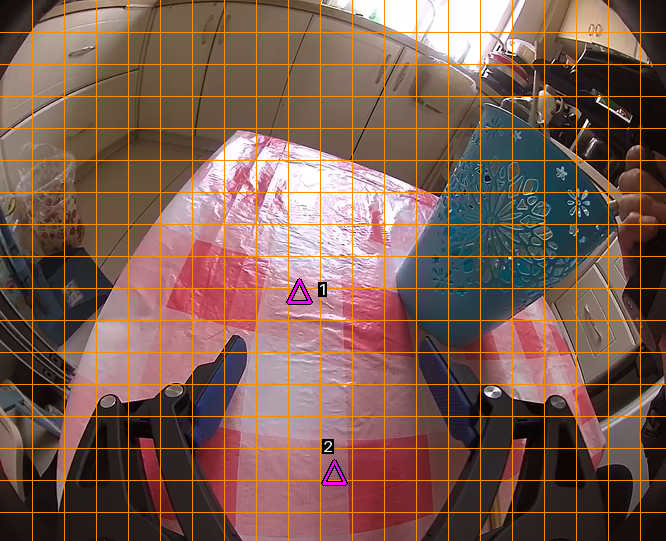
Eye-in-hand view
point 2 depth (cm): 9.8
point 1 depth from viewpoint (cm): 16.8
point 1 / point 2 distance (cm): 11.3
